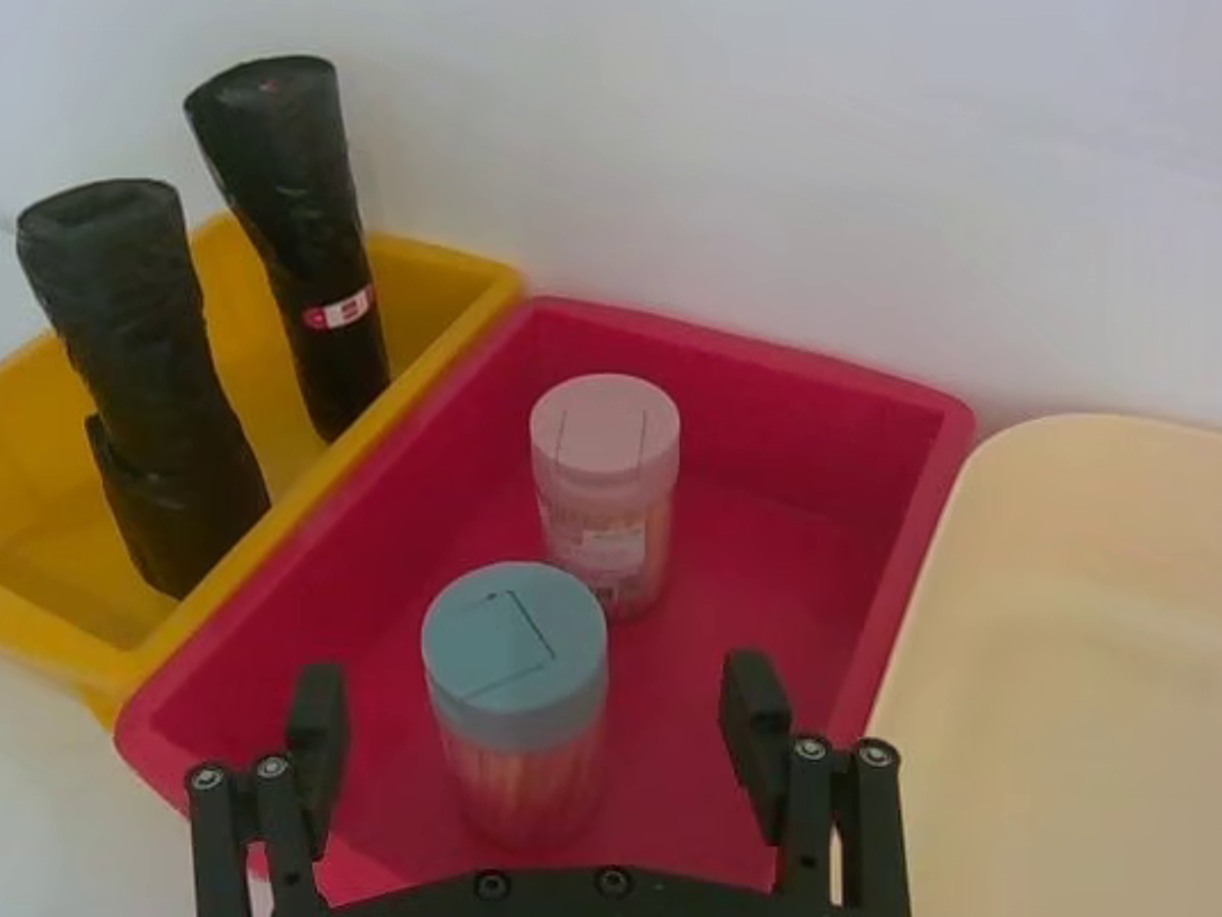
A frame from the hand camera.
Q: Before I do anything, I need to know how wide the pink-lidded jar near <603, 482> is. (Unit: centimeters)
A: approx. 4.5cm
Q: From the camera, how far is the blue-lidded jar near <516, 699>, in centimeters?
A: approx. 22.2cm
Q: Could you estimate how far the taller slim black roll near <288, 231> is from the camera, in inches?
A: approx. 13.4in
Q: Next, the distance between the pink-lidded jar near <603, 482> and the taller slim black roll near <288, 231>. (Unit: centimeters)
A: approx. 15.7cm
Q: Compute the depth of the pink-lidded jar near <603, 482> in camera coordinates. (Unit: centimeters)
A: approx. 28.4cm
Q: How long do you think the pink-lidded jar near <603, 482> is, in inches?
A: approx. 3.2in
